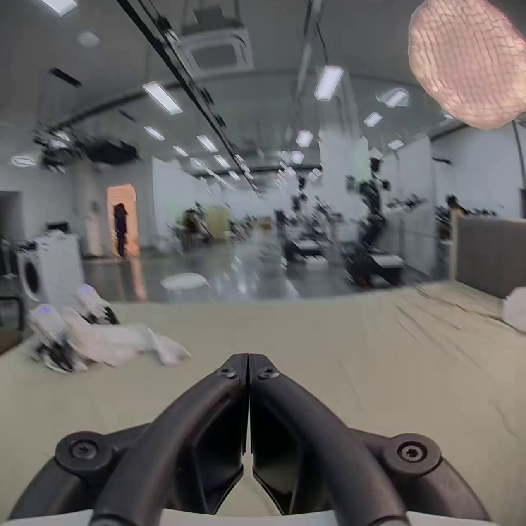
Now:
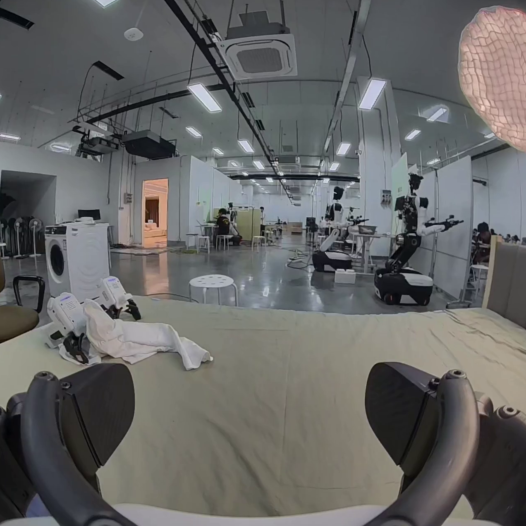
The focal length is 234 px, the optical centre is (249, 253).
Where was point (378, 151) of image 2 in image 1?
[339, 138]
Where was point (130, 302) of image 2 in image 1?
[107, 309]
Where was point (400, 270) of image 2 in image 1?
[368, 252]
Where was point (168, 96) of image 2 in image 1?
[125, 99]
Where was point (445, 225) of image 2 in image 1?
[408, 204]
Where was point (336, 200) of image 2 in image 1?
[301, 190]
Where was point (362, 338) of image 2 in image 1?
[331, 318]
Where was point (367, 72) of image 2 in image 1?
[323, 60]
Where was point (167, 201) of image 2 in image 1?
[134, 207]
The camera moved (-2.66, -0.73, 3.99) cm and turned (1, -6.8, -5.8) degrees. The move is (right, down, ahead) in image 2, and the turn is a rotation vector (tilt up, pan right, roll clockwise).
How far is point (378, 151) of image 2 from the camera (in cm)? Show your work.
Same point in image 1: (339, 138)
Lens distortion: too large to triangulate
Estimated depth ~ 515.6 cm
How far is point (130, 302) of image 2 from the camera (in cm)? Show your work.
Same point in image 1: (107, 309)
Lens distortion: too large to triangulate
Estimated depth ~ 88.5 cm
